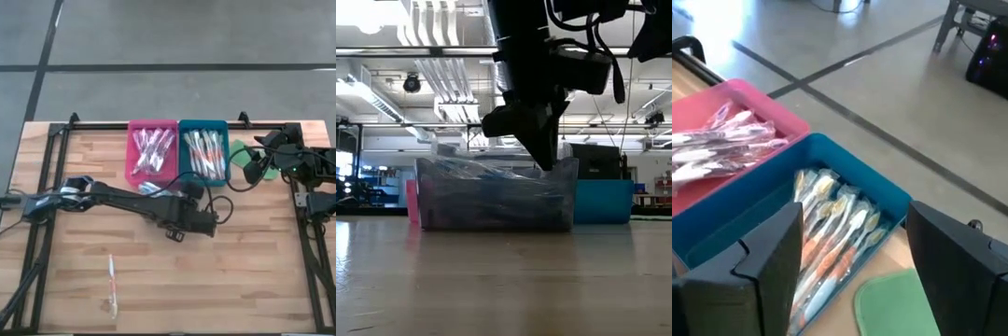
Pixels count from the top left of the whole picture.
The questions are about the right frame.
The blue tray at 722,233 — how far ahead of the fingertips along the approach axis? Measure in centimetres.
25 centimetres ahead.

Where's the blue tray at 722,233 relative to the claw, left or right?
Left, no doubt.

